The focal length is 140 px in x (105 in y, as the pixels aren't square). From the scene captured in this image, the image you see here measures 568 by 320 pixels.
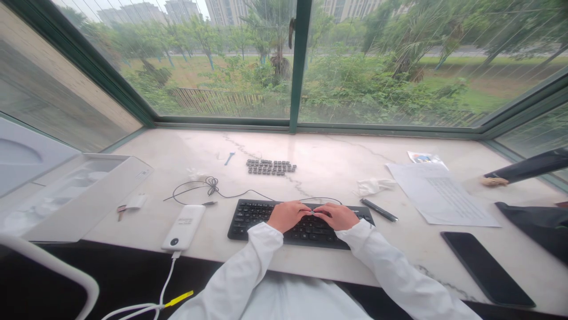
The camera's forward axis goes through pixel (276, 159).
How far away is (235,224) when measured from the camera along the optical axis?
42.1 centimetres

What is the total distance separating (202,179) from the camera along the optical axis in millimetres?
562

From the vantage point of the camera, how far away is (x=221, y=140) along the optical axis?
2.594 ft

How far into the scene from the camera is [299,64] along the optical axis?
1.559ft

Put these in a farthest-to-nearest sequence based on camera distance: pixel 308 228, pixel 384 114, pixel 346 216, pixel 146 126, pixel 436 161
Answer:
1. pixel 384 114
2. pixel 146 126
3. pixel 436 161
4. pixel 308 228
5. pixel 346 216

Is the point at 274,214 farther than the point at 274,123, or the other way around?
the point at 274,123

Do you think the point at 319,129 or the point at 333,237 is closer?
the point at 333,237

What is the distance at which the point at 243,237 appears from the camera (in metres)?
0.404

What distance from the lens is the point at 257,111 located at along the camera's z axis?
21.144ft

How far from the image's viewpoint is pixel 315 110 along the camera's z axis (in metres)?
4.383

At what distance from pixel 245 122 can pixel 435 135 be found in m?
1.147

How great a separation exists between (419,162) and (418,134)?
0.287m

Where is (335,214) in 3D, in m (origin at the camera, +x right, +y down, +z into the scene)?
(0.155, 0.192, 0.361)

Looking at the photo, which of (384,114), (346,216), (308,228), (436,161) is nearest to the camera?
(346,216)

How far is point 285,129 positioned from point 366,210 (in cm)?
62.8

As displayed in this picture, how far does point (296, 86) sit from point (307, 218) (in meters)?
0.635

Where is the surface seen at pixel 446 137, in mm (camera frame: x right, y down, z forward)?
(923, -154, 741)

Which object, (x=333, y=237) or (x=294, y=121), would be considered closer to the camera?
(x=333, y=237)

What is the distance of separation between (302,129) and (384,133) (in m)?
0.438

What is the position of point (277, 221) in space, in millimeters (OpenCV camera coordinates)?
(2, 211, 350)

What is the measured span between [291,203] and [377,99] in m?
4.762

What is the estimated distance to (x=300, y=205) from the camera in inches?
15.59

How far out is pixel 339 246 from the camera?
37.3 cm
